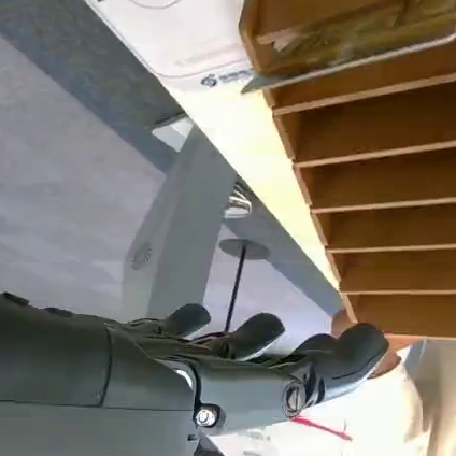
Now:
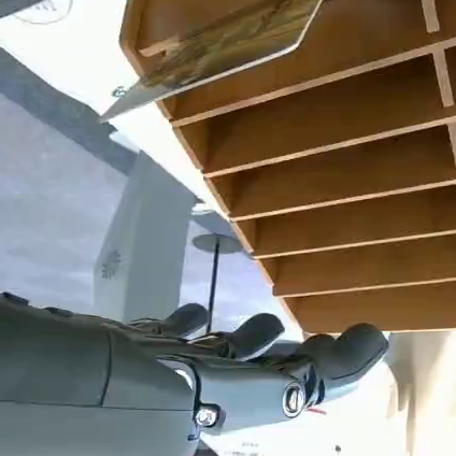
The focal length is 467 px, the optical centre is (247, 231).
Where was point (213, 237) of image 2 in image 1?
[240, 242]
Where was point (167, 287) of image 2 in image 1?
[193, 286]
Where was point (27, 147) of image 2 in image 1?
[72, 135]
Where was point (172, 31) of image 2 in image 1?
[292, 22]
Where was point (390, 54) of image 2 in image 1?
out of view
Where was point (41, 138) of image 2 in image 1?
[86, 127]
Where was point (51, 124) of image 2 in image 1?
[97, 114]
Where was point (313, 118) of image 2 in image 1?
[412, 118]
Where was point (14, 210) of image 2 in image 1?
[51, 195]
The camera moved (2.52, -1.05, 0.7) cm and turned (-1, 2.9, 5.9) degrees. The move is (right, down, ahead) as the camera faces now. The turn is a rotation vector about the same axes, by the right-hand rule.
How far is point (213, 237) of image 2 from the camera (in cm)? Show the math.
In image 1: (240, 242)
Lens distortion: small
Without the rotation = (240, 242) rotated by (1, -2.9, -5.9) degrees = (217, 236)
Parallax in x = 217 − 213 = 4 px, too small to triangulate
Estimated depth ≈ 248.3 cm
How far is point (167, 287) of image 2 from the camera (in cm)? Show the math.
In image 1: (193, 286)
Lens distortion: small
Without the rotation = (193, 286) rotated by (1, -2.9, -5.9) degrees = (175, 285)
Parallax in x = 175 − 167 = 8 px, too small to triangulate
Estimated depth ≈ 138.4 cm
